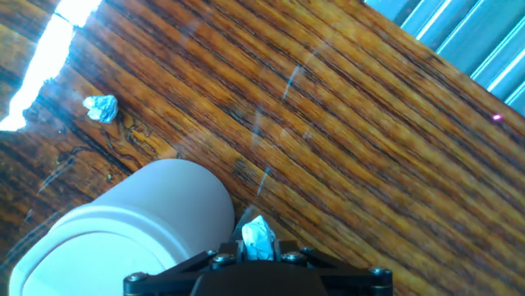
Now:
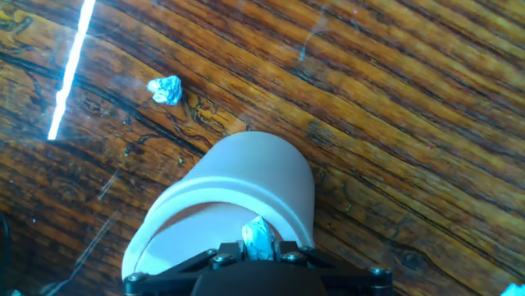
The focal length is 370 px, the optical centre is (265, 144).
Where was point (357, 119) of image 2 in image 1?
[280, 164]
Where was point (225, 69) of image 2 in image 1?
[163, 97]
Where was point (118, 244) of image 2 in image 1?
hidden
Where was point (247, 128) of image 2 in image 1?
[177, 156]
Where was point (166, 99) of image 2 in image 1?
[98, 118]
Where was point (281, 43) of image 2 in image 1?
[218, 83]
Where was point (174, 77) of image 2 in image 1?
[111, 97]
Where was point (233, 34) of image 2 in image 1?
[173, 66]
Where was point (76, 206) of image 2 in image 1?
[3, 205]
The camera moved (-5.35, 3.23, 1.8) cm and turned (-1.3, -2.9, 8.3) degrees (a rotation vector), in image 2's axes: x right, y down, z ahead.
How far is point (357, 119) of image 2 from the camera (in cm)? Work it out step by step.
Match in image 1: (280, 164)
Lens distortion: small
Without the rotation = (280, 164) rotated by (1.3, 2.9, -8.3) degrees = (301, 152)
Parallax in x = 301 − 357 = -56 px
Pixels from centre = 301 − 265 = 36 px
Depth = (focal length × move right − pixels from centre × move ahead) / parallax = (370 × (-5.35) − 36 × 1.8) / (-56) = (-1979.5 − 64.8) / (-56) = -2044.3 / (-56) = 36.5 cm
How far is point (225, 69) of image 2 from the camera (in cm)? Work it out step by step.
Match in image 1: (163, 97)
Lens distortion: small
Without the rotation = (163, 97) rotated by (1.3, 2.9, -8.3) degrees = (176, 103)
Parallax in x = 176 − 225 = -49 px
Pixels from centre = 176 − 265 = -89 px
Depth = (focal length × move right − pixels from centre × move ahead) / parallax = (370 × (-5.35) − (-89) × 1.8) / (-49) = (-1979.5 − (-160.2)) / (-49) = -1819.3 / (-49) = 37.1 cm
